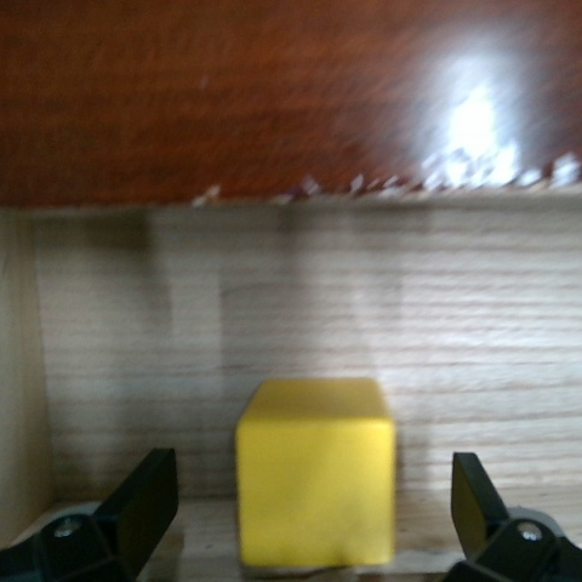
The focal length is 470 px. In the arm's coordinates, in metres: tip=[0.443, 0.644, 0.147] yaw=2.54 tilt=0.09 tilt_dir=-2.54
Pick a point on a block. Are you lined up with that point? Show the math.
Block: at (315, 439)
Where the gripper would land: (318, 463)
Offset right in the picture ~ -0.001 m
Offset up in the picture ~ 0.012 m
Picture right, in the arm's axes = (cos(yaw), sin(yaw)) = (cos(2.54), sin(2.54)) = (-0.824, 0.566)
Picture up, in the arm's axes = (-sin(yaw), cos(yaw)) = (-0.566, -0.824)
Move = offset right * picture right + offset up * picture up = -0.001 * (-0.824, 0.566) + 0.012 * (-0.566, -0.824) = (-0.006, -0.010) m
New position = tip + move = (0.443, 0.644) + (-0.006, -0.010) = (0.437, 0.634) m
Length of the move = sqrt((-0.006)**2 + (-0.010)**2) = 0.012 m
Lined up (within 0.02 m)? 0.012 < 0.02, so yes
